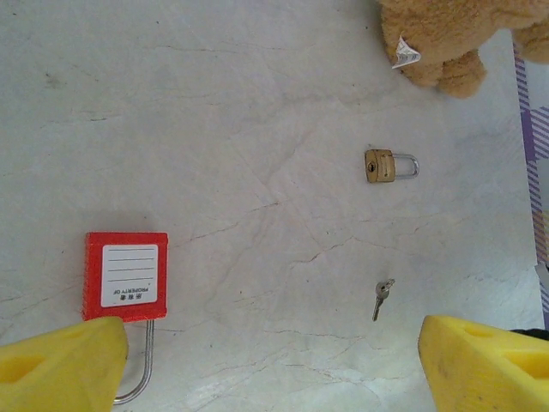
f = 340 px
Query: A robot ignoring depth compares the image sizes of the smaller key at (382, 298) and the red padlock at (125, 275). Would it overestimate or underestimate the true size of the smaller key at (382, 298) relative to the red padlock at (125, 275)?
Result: Underestimate.
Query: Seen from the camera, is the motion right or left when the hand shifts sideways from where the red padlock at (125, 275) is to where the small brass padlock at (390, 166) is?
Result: Right.
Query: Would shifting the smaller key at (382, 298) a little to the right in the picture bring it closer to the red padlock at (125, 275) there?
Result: No.
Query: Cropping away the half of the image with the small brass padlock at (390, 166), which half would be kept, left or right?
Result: Left.
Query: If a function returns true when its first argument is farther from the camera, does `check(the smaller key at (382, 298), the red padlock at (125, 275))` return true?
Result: Yes.
